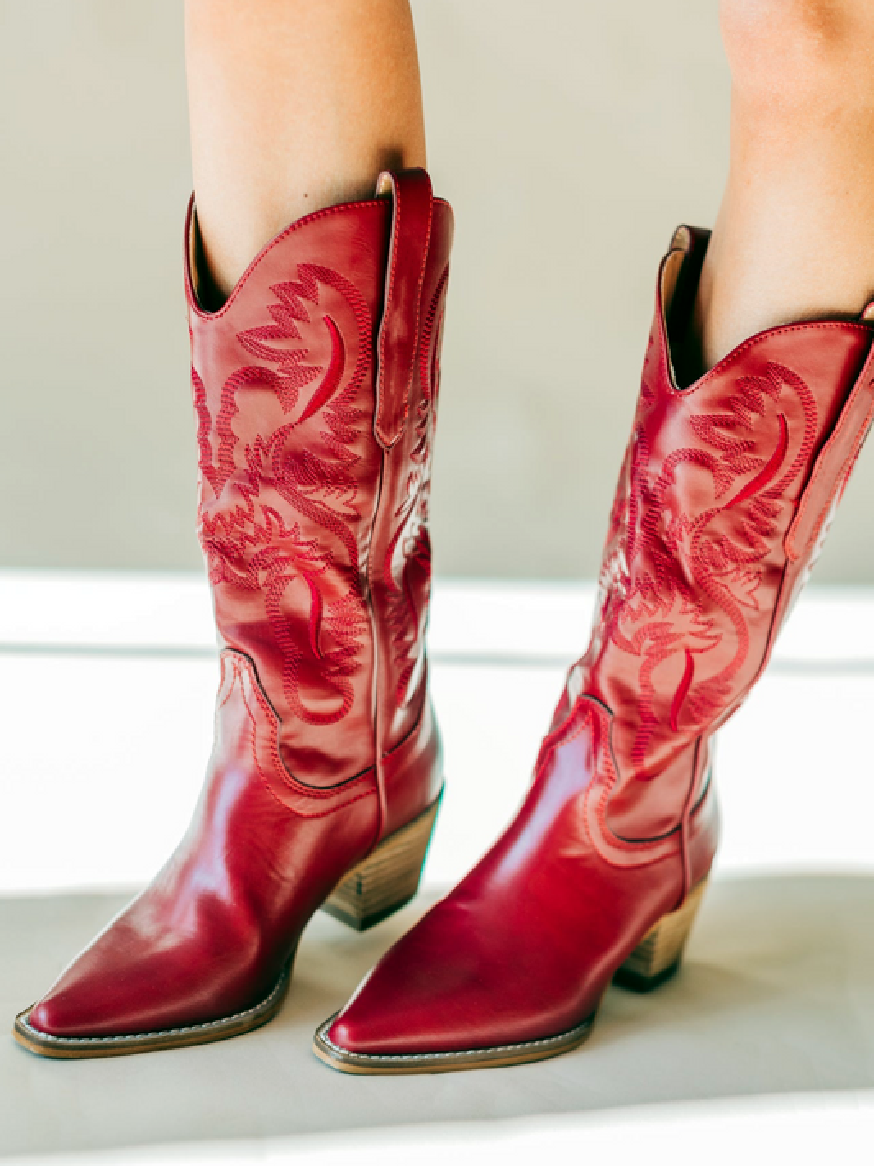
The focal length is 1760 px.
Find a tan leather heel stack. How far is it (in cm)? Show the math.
Location: (384, 876)
Endpoints: (343, 922), (438, 799)
Apparent size = sqrt((438 - 343)^2 + (922 - 799)^2) = 155 px
Actual size ≈ 8.1 cm
Depth = focal length * actual size / apparent size = 1760 * 8.1 / 155 = 92.0 cm
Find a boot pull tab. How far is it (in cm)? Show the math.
Location: (400, 297)
Endpoints: (387, 448), (414, 169)
Apparent size = sqrt((414 - 387)^2 + (448 - 169)^2) = 280 px
Actual size ≈ 12.4 cm
Depth = focal length * actual size / apparent size = 1760 * 12.4 / 280 = 77.9 cm
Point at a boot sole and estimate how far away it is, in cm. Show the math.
Location: (345, 902)
Endpoints: (36, 1053), (427, 853)
Apparent size = sqrt((427 - 36)^2 + (1053 - 853)^2) = 439 px
Actual size ≈ 22.7 cm
Depth = focal length * actual size / apparent size = 1760 * 22.7 / 439 = 91.0 cm
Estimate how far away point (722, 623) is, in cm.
81.8
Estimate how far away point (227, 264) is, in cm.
80.0
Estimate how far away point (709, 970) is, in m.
0.908
